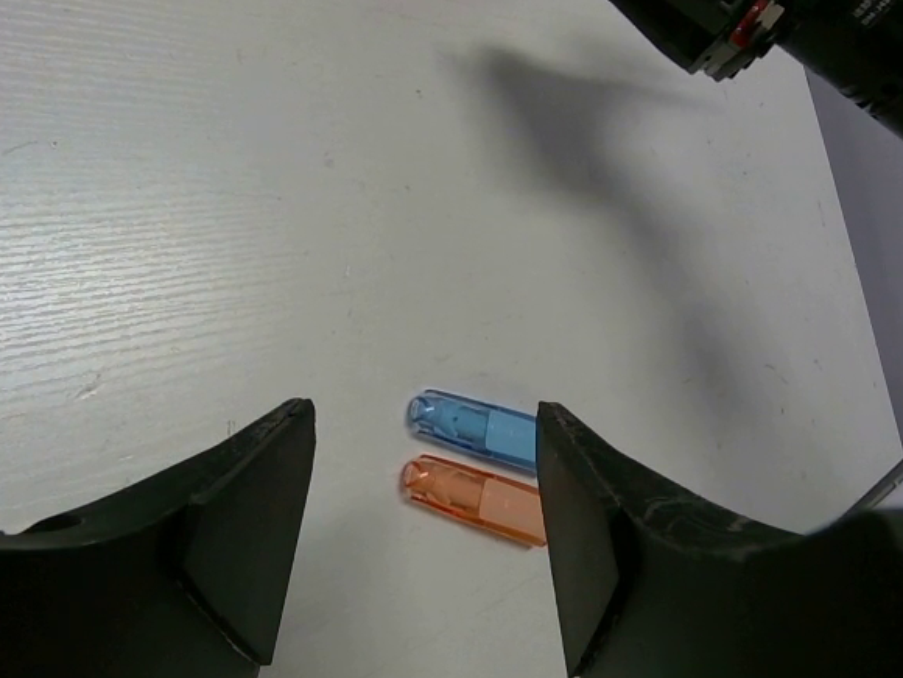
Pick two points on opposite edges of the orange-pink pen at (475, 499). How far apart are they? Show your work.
Real span ≈ 2.4 cm
Edge pixels: (468, 523), (485, 473)
Apparent span = √((485 - 468)² + (523 - 473)²) = 53 px
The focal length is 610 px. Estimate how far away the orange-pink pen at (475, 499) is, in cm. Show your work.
Depth = focal length · real span / apparent span = 610 · 2.4 / 53 = 27.6 cm
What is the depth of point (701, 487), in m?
0.396
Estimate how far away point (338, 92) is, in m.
0.279
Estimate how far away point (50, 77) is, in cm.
21.0
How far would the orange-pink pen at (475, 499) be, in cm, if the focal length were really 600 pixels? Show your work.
Depth = focal length · real span / apparent span = 600 · 2.4 / 53 = 27.2 cm
